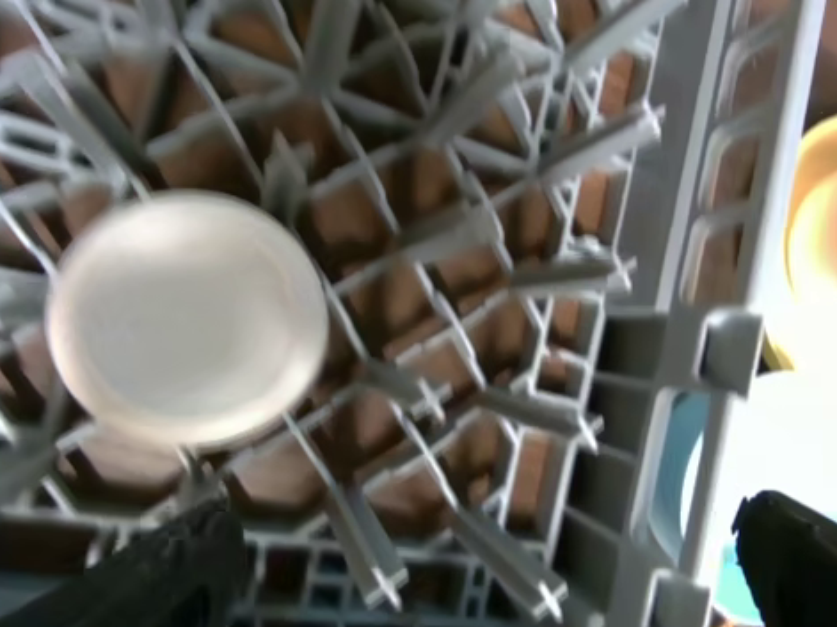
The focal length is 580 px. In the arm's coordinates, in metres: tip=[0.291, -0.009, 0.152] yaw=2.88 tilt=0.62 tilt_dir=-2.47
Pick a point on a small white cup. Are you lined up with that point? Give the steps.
Small white cup: pixel (189, 320)
Where the gripper would land if lowered vertically: (334, 411)
Gap right in the image ≈ -0.049 m
Gap up in the image ≈ 0.035 m
Image right, in the arm's axes = (cos(yaw), sin(yaw)) = (cos(2.88), sin(2.88)) = (-0.966, 0.259)
Image up, in the arm's axes = (-sin(yaw), cos(yaw)) = (-0.259, -0.966)
Move = gap right · image right + gap up · image up = -0.049 · (-0.966, 0.259) + 0.035 · (-0.259, -0.966) = (0.038, -0.047) m
Target = tip + move = (0.291, -0.009) + (0.038, -0.047) = (0.329, -0.056) m
Length of the move = √(0.038² + (-0.047)²) = 0.060 m
Lined up (within 0.02 m)? 0.060 ≥ 0.02, so no
